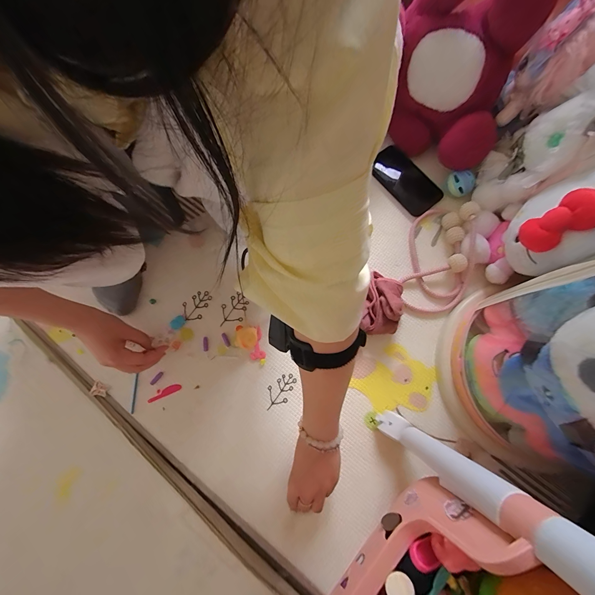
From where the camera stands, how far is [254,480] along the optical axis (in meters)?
0.433

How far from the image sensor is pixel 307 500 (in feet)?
1.216

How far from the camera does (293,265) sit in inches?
7.91

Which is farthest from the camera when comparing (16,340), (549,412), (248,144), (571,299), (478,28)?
(16,340)

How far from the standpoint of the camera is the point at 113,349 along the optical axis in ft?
1.327

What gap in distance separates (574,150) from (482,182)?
130mm

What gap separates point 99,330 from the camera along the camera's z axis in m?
0.402

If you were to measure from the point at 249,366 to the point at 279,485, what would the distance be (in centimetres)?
18.7

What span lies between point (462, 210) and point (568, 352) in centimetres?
32.2

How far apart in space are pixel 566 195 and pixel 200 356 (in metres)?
0.555

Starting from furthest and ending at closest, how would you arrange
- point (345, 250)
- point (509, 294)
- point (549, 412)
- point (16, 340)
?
1. point (16, 340)
2. point (509, 294)
3. point (549, 412)
4. point (345, 250)

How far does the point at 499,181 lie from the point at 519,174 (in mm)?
32

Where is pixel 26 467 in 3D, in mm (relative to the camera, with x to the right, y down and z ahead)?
(-446, 279, 459)

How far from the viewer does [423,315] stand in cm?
48.7

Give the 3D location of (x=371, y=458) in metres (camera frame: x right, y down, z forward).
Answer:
(0.115, 0.250, 0.433)

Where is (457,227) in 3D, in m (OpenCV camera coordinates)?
(0.287, -0.126, 0.501)

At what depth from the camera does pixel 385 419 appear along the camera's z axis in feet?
1.379

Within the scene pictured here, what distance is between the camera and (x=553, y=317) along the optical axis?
1.033 feet

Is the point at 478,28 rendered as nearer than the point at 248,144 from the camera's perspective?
No

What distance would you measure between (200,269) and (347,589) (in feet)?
1.597

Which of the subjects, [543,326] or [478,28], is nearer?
[543,326]

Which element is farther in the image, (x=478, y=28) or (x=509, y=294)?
(x=478, y=28)

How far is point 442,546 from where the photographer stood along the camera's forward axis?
0.246 metres
